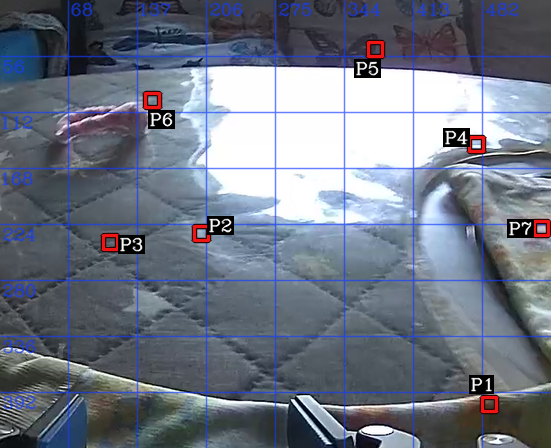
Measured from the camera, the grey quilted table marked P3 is 265 millimetres away.
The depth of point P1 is 174 millimetres.
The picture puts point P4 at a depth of 389 millimetres.
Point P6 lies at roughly 444 millimetres from the camera.
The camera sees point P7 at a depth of 290 millimetres.
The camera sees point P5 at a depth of 1620 millimetres.
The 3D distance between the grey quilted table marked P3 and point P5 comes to 1514 millimetres.
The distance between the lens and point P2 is 274 millimetres.
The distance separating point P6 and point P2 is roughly 211 millimetres.
